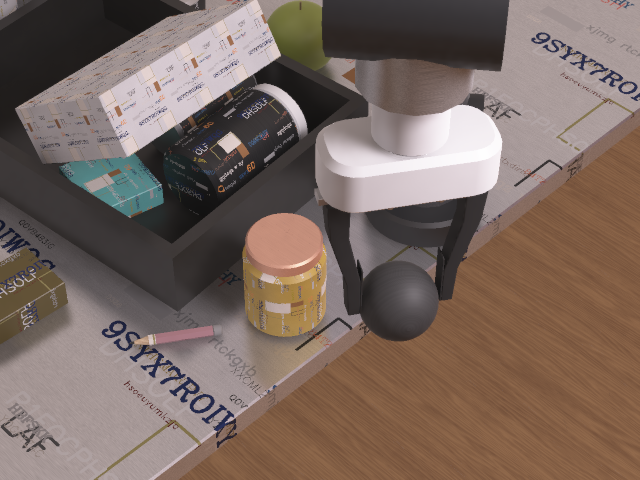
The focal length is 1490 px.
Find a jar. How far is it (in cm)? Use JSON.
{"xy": [284, 275], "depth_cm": 136.7}
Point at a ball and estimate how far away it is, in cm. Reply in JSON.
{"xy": [399, 301], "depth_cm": 101.4}
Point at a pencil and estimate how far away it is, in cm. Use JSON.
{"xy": [180, 335], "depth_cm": 142.0}
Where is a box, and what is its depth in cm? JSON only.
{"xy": [117, 183], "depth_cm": 153.7}
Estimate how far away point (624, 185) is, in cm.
259.0
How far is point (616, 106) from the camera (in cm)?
167.0
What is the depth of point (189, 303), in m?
1.461
